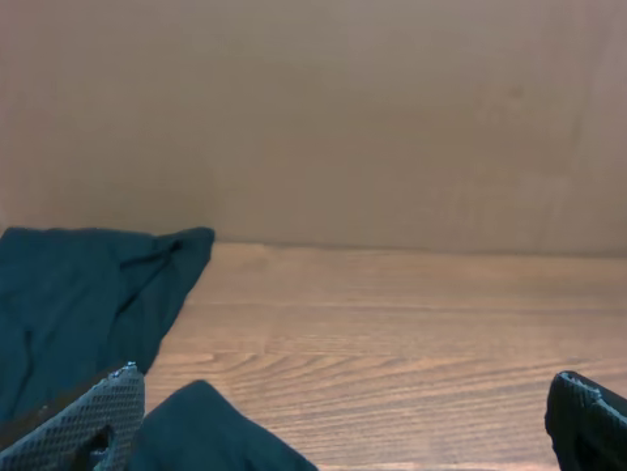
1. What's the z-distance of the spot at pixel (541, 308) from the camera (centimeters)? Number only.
50.5
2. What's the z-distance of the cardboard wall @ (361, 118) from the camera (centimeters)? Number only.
55.6
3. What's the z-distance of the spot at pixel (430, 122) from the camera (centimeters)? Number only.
55.6
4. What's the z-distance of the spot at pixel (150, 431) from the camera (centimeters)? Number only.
29.6
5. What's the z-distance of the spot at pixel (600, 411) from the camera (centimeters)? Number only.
7.2
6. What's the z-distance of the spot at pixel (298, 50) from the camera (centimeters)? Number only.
51.8
